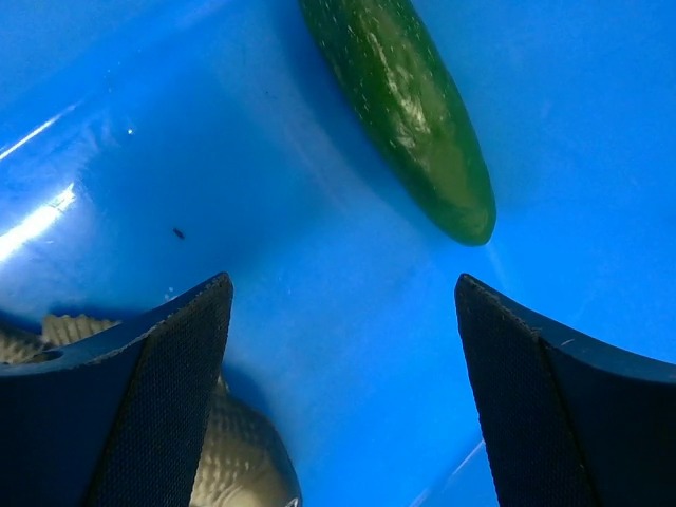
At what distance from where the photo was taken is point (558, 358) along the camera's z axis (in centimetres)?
7.8

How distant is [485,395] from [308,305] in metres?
0.113

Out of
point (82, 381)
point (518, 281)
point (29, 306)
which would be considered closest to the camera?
point (82, 381)

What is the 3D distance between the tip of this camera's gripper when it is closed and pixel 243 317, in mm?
67

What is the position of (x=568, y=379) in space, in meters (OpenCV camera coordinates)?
(0.043, 0.024, 0.073)

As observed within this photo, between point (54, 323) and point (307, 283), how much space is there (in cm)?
10.9

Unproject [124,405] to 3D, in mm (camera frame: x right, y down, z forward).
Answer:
(-41, 31, 80)

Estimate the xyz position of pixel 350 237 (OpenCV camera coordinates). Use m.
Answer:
(0.008, -0.006, 0.218)

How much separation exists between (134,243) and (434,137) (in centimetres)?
13.9

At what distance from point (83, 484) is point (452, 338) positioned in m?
0.230

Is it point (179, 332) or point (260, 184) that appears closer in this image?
point (179, 332)

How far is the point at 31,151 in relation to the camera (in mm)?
152

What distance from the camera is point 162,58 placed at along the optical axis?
162 millimetres

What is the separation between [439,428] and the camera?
0.277 meters

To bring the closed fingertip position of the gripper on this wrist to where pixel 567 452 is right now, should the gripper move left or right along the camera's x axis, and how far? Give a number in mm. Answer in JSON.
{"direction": "right", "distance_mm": 44}

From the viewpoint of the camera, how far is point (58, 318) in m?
0.160

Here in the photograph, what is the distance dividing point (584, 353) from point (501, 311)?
0.030 m

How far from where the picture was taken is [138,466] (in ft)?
0.279

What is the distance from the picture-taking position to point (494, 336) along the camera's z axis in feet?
0.361

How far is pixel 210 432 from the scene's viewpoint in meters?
0.168

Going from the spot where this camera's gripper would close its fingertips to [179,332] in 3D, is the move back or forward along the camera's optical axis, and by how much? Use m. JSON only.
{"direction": "back", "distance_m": 0.043}

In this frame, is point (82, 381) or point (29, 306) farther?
point (29, 306)

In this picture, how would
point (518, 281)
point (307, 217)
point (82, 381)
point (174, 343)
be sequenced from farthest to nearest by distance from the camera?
1. point (518, 281)
2. point (307, 217)
3. point (174, 343)
4. point (82, 381)

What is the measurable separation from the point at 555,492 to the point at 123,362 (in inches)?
3.53

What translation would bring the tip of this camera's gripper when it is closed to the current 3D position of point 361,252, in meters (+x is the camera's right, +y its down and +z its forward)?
(0.016, -0.014, 0.074)

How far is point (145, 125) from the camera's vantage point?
16.6 centimetres

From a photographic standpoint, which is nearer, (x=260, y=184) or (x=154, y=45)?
(x=154, y=45)
